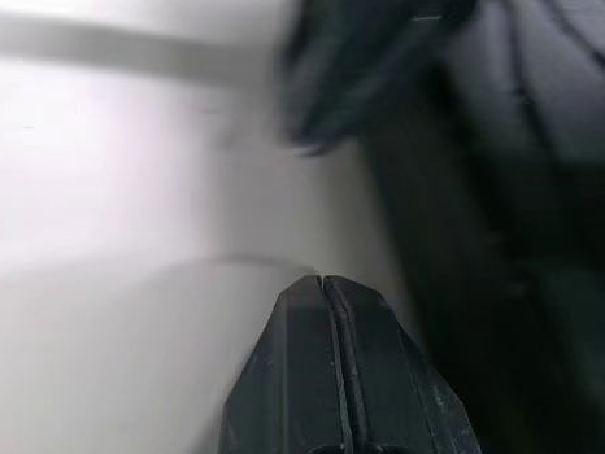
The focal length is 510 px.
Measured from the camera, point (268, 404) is 63 mm away.
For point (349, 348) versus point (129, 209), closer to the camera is point (349, 348).
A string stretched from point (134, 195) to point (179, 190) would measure 10 mm.
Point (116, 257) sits 98 mm from the camera.
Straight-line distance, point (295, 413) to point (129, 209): 62 mm.
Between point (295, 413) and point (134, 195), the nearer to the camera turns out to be point (295, 413).
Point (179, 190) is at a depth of 110 mm.
